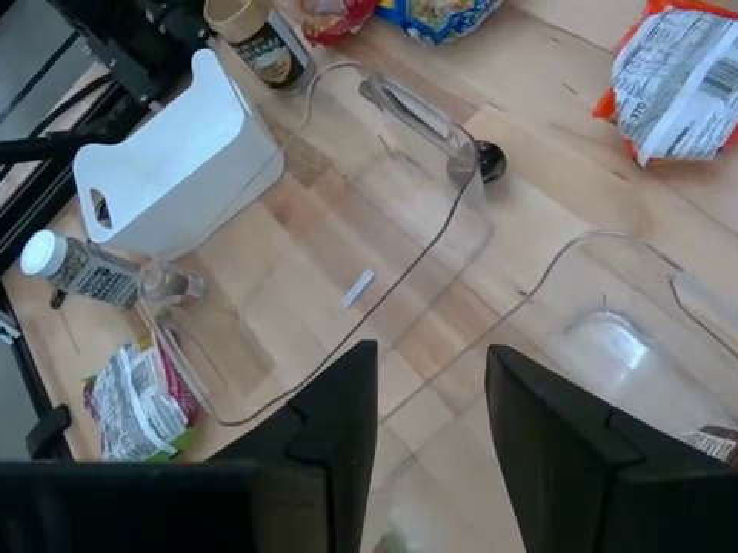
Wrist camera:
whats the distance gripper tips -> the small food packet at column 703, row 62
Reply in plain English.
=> 363 mm away.
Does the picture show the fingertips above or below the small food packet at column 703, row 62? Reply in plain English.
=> In the picture, the fingertips are below the small food packet at column 703, row 62.
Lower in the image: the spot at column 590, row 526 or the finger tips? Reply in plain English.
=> The spot at column 590, row 526 is lower in the image.
